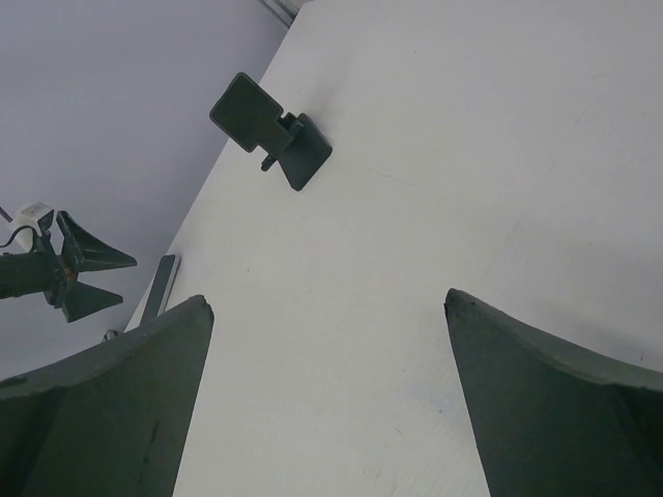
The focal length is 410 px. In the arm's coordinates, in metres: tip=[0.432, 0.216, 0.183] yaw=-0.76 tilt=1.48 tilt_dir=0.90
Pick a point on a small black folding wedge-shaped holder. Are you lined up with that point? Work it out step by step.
Small black folding wedge-shaped holder: at (247, 114)
Where the gripper would land if it went straight down: (512, 385)
Offset right in the image ≈ -0.191 m
Offset up in the image ≈ 0.322 m
Image right, in the arm's axes = (cos(yaw), sin(yaw)) = (cos(-0.76), sin(-0.76)) = (0.725, -0.689)
Image up, in the arm's axes = (-sin(yaw), cos(yaw)) = (0.689, 0.725)
Move = offset right × image right + offset up × image up = -0.191 × (0.725, -0.689) + 0.322 × (0.689, 0.725) = (0.083, 0.365) m
Goal = tip + move = (0.432, 0.216) + (0.083, 0.365) = (0.515, 0.581) m
Distance to move = √(0.083² + 0.365²) = 0.374 m
Lined up (within 0.02 m)? 0.374 ≥ 0.02, so no
